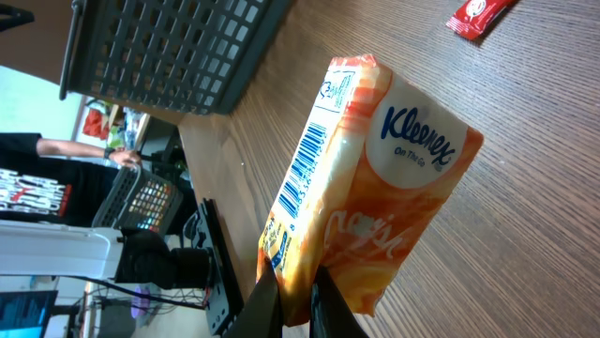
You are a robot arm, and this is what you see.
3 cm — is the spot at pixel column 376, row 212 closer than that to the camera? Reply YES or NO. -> NO
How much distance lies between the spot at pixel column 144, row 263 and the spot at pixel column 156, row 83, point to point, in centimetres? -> Around 29.9 cm
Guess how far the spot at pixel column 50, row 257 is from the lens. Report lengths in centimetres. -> Around 34.9 cm
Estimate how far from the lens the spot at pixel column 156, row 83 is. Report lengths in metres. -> Around 0.518 m
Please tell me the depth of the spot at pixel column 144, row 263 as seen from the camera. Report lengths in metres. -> Around 0.397 m
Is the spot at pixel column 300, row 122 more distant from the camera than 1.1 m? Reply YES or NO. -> NO
